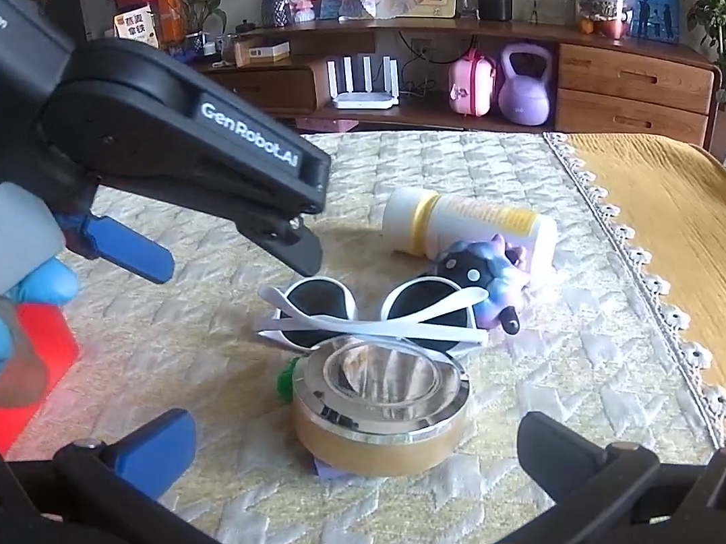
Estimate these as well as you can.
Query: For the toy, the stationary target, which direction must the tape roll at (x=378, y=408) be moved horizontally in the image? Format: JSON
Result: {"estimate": "right"}
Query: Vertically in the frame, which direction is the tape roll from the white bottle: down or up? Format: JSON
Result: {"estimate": "down"}
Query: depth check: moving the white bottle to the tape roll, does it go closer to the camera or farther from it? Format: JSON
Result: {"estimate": "closer"}
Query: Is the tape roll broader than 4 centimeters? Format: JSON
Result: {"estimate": true}
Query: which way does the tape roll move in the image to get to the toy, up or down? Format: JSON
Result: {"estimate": "up"}
